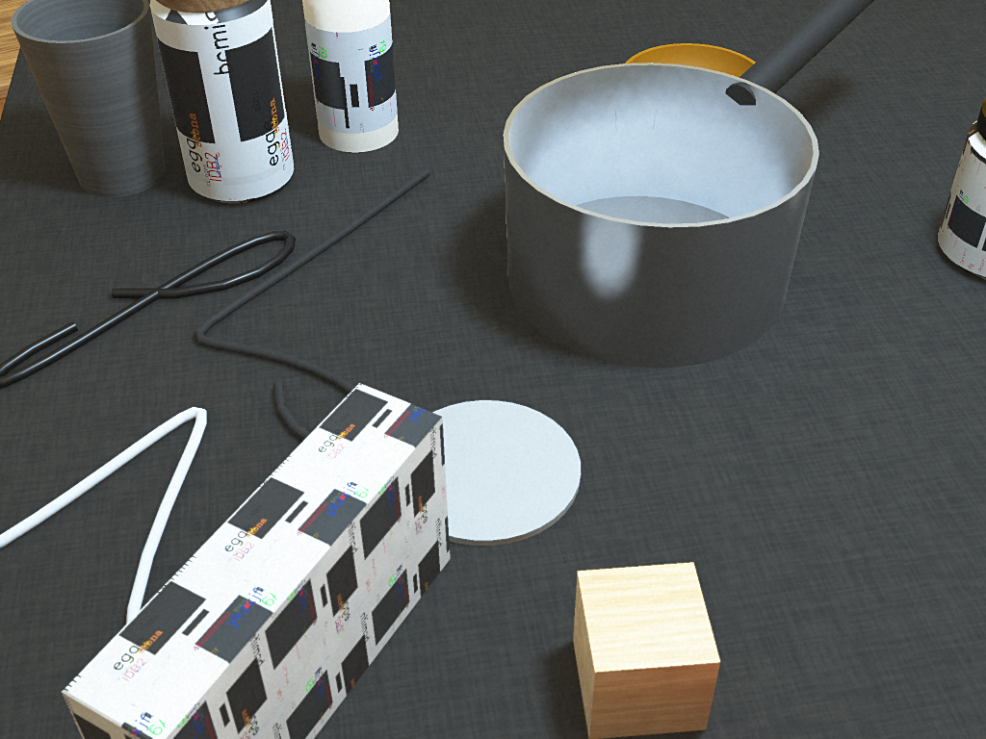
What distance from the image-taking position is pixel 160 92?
0.871 metres

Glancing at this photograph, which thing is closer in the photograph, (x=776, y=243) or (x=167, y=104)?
(x=776, y=243)

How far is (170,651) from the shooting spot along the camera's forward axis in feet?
1.297

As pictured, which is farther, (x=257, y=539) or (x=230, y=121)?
(x=230, y=121)

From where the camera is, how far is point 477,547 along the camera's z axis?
547 millimetres

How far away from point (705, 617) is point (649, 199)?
0.360m

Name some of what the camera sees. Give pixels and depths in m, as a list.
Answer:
- cup (98, 88): 0.708 m

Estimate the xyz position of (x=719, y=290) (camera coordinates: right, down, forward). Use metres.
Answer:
(0.118, -0.041, 0.607)

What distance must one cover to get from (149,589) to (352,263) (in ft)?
0.836

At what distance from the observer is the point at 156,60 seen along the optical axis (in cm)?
91.0

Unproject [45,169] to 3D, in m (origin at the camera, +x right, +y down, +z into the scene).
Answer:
(-0.303, -0.135, 0.794)

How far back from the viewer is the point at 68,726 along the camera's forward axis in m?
0.480

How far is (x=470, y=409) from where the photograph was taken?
61.0 cm

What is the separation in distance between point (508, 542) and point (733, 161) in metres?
0.300

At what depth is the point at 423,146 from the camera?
31.94 inches

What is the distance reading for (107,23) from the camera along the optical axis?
2.476 feet

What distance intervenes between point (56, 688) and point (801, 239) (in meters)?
0.492

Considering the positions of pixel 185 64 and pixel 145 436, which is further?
pixel 185 64
